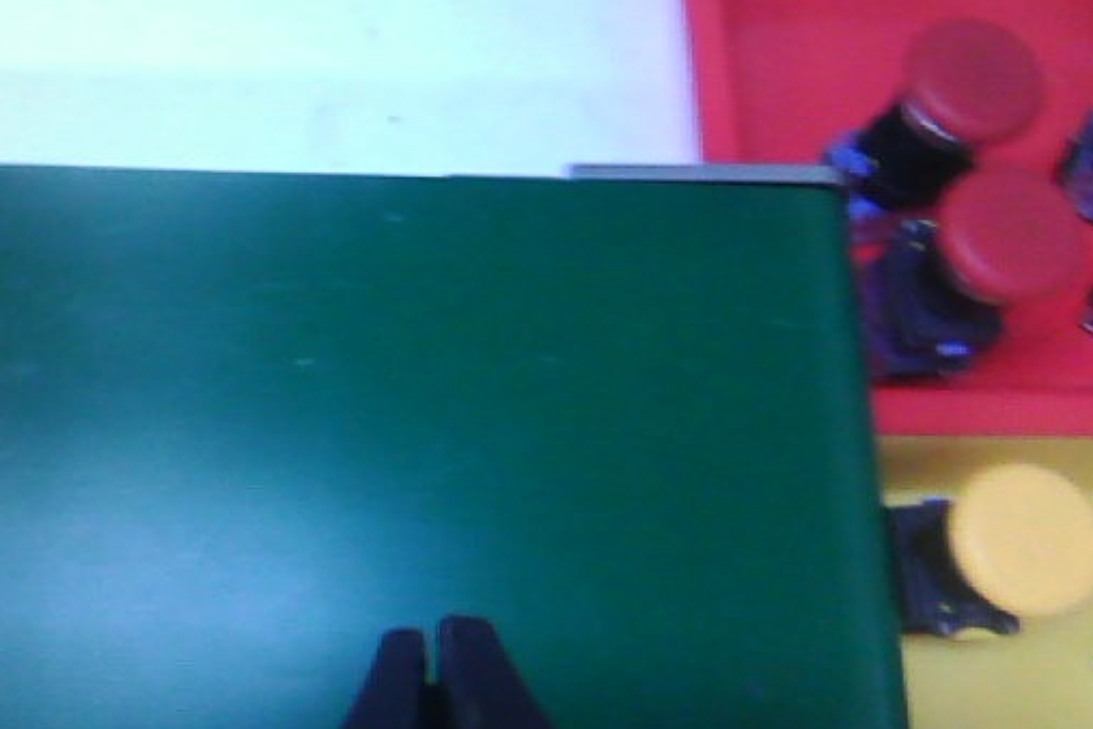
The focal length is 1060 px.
Q1. For a 50 millimeters opening, is the red button @ (975, 78) narrow enough?
A1. Yes.

Q2. From the camera, how far is the yellow button @ (1027, 540)?
A2. 262 millimeters.

Q3. For this photo, is the red button @ (975, 78) or the red tray @ (807, 14) closer to the camera?
A3. The red button.

